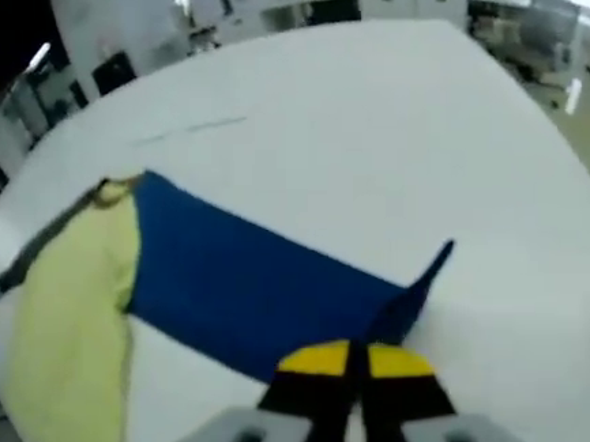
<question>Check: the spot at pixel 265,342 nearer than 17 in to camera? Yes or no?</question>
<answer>Yes.</answer>
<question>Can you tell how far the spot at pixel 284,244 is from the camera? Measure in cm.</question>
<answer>24.4 cm.</answer>
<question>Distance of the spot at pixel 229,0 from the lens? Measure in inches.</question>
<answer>It's about 72.9 in away.</answer>
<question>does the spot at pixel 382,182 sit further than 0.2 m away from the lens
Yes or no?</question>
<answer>Yes.</answer>
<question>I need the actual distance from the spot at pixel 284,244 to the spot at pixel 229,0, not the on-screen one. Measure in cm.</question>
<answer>Close to 253.6 cm.</answer>
